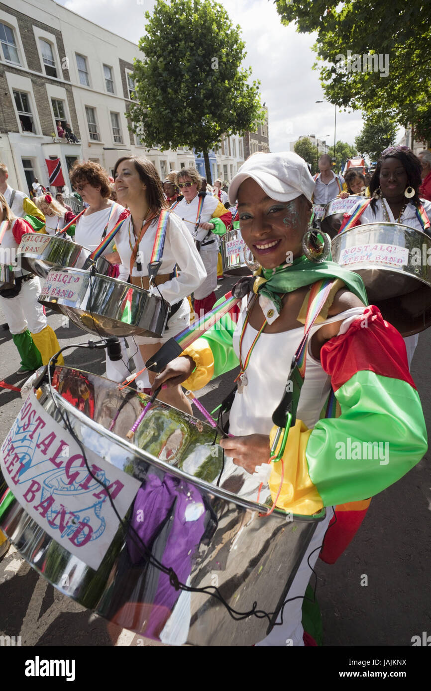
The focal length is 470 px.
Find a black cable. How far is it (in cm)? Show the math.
Location: (136, 537)
Edge pixels: (47, 371), (236, 620)
Span in the image = √((236 − 47)² + (620 − 371)²) = 313 px
Physical span ≈ 62.2 cm
Depth = focal length × physical span / span in the image = 470 × 62.2 / 313 = 93.4 cm
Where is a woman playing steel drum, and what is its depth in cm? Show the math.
Location: (326, 373)
Edge pixels: (271, 155), (309, 643)
Span in the image = √((309 − 271)² + (643 − 155)²) = 489 px
Physical span ≈ 118.9 cm
Depth = focal length × physical span / span in the image = 470 × 118.9 / 489 = 114.3 cm
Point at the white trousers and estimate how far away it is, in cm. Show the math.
Location: (296, 589)
Edge pixels: (279, 646), (329, 506)
Span in the image = √((329 − 279)² + (646 − 506)²) = 149 px
Physical span ≈ 39.7 cm
Depth = focal length × physical span / span in the image = 470 × 39.7 / 149 = 125.2 cm
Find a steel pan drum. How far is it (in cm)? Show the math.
Location: (104, 304)
Edge pixels: (43, 285), (164, 322)
Span in the image = √((164 − 43)² + (322 − 285)²) = 127 px
Physical span ≈ 51.0 cm
Depth = focal length × physical span / span in the image = 470 × 51.0 / 127 = 188.7 cm
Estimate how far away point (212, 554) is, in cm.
95.1
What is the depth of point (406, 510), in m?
2.158
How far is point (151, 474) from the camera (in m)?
0.923
